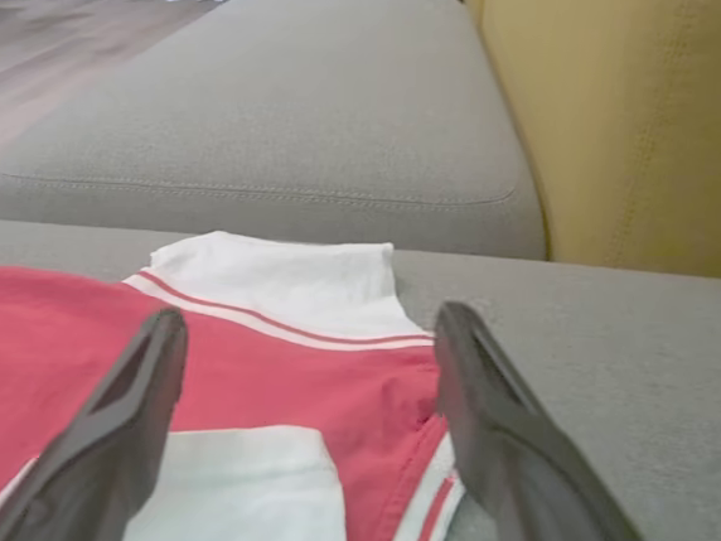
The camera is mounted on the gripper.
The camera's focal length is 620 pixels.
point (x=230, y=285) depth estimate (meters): 0.314
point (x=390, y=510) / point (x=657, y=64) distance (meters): 0.374
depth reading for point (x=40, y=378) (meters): 0.244
